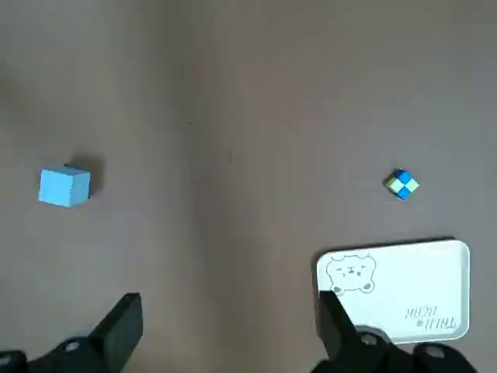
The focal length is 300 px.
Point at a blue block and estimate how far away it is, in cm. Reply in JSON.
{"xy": [64, 187], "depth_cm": 54.4}
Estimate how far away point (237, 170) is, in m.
0.59
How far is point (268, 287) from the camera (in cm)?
62.9
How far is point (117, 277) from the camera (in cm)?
63.2
